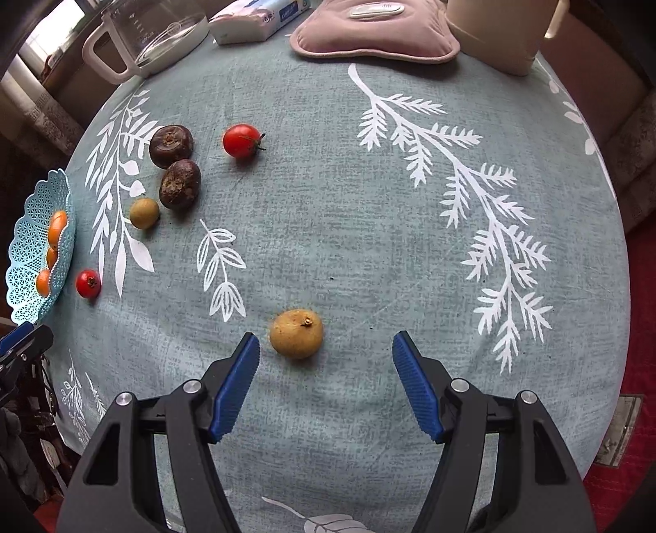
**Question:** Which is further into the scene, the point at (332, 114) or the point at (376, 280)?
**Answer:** The point at (332, 114).

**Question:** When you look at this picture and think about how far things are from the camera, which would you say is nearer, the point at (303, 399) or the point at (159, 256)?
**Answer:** The point at (303, 399).

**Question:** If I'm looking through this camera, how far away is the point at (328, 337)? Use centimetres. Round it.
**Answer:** 14 cm.

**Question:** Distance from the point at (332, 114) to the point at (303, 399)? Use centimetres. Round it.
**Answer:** 20 cm.

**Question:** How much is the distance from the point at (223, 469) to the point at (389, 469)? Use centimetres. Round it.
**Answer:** 11 cm.

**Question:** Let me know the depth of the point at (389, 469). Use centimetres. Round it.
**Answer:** 12 cm.

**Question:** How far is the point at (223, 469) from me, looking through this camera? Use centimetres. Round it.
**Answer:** 13 cm.

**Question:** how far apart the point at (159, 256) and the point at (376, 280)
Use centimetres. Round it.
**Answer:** 16 cm.

